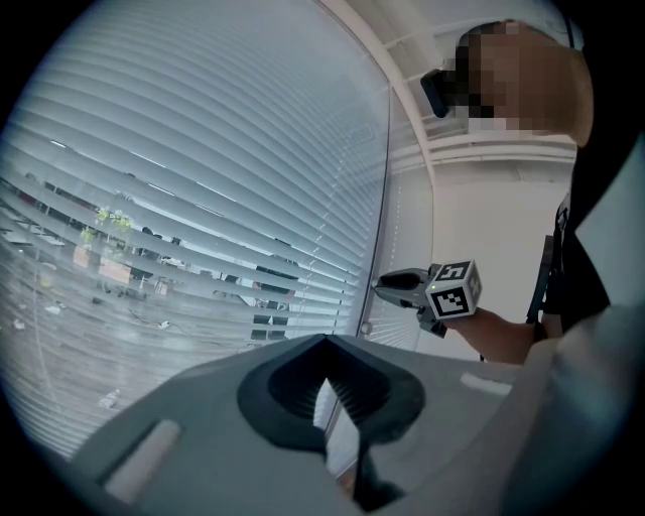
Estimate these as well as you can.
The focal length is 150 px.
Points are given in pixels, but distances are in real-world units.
The Euclidean distance from the point at x=318, y=268 to the point at x=276, y=129 measures 24 cm.
The Euclidean distance from the point at x=414, y=136 to the point at x=212, y=283 measures 147 cm.
The Euclidean distance from the point at x=371, y=126 to the point at x=440, y=268 measures 49 cm.
The distance between the camera and the point at x=440, y=268 comes out to 23 cm.
Comparing the point at x=414, y=136 with the point at x=371, y=126, the object at greater depth is the point at x=414, y=136.
From the viewpoint of this photo, the point at x=276, y=129 is 19 cm away.
Relative to the camera, the point at x=212, y=283 sits at a depth of 14 cm.
The depth of the point at x=255, y=330 is 18 cm.
